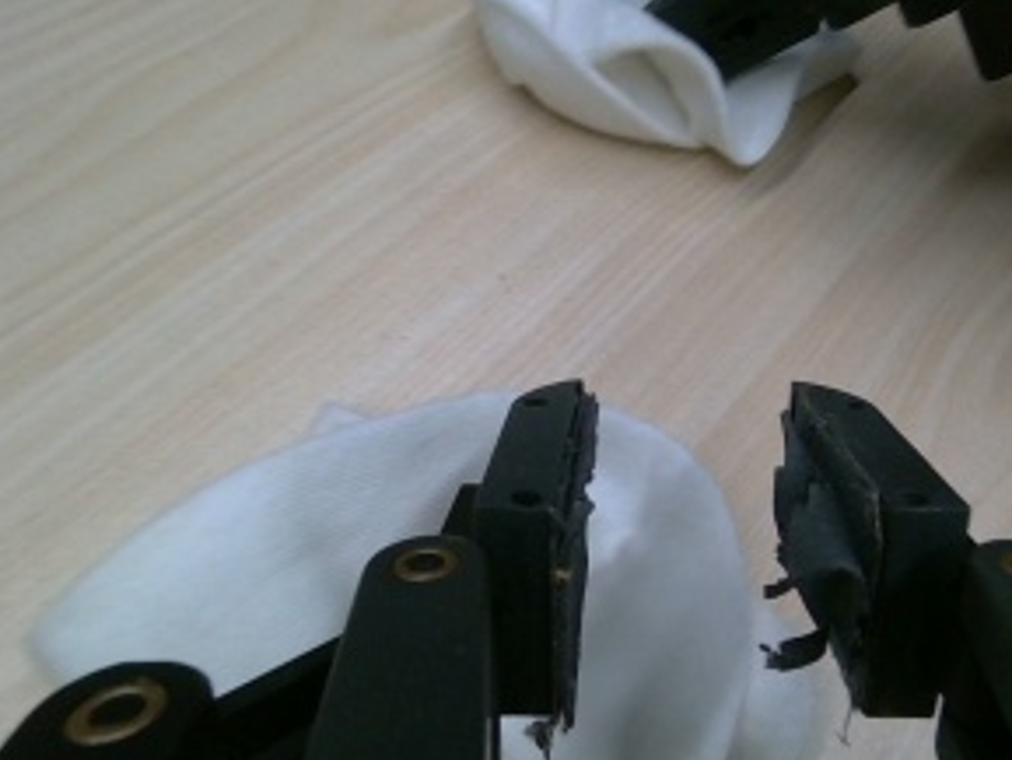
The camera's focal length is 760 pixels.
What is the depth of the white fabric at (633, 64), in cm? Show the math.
Actual span: about 7.9 cm
Opposite edges: (484, 34), (793, 98)
Apparent span = sqrt((793 - 484)^2 + (98 - 34)^2) = 316 px
Distance = focal length * actual span / apparent span = 760 * 7.9 / 316 = 19.0 cm
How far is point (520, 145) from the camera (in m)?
0.19
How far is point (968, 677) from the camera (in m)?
0.07
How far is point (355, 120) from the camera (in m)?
0.18
